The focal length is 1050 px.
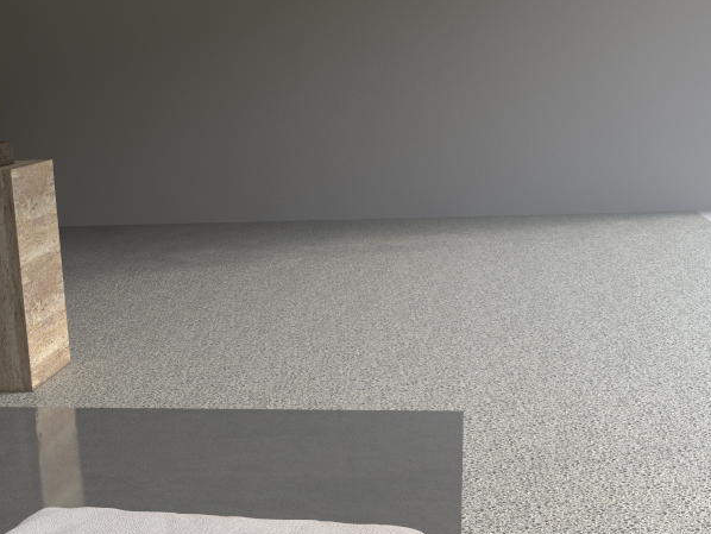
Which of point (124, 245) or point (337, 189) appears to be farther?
point (337, 189)

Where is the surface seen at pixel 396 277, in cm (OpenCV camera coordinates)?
(18, 5, 477)

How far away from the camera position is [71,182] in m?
6.74

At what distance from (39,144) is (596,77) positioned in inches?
137

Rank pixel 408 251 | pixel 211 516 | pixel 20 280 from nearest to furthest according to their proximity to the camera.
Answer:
pixel 211 516 → pixel 20 280 → pixel 408 251

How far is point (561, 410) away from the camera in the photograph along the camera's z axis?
2.92 meters

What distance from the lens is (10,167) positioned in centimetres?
320

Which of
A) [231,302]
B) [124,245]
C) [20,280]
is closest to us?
[20,280]

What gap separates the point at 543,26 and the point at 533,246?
1564 mm

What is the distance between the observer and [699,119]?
20.6ft

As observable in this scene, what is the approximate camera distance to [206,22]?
645 cm

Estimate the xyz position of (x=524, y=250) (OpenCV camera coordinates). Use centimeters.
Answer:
(84, -8, 532)

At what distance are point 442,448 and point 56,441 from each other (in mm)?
1028

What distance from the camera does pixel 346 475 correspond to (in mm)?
2511

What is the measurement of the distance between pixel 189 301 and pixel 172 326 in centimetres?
44

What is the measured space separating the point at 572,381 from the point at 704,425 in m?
0.48

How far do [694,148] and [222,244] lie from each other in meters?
2.80

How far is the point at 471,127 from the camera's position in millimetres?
6413

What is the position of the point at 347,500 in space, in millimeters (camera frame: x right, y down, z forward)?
(-18, 522, 2367)

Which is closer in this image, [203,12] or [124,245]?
[124,245]

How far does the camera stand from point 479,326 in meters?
3.86

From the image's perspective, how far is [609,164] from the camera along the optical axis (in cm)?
637

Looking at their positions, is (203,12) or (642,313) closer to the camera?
(642,313)
